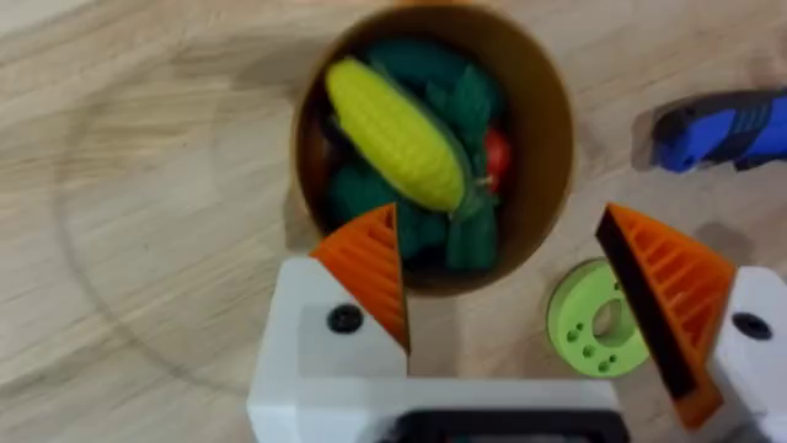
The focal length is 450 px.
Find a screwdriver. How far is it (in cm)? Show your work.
Position in the image: (726, 129)
Edge pixels: (719, 94), (722, 163)
Apparent span = √((722 − 719)² + (163 − 94)²) = 69 px
Real span ≈ 5.1 cm
Depth = focal length × real span ÷ apparent span = 450 × 5.1 ÷ 69 = 33.3 cm
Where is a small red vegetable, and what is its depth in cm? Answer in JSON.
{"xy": [496, 155], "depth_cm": 28.6}
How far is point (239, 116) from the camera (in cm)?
29.9
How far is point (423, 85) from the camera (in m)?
0.270
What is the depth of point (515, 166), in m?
0.296
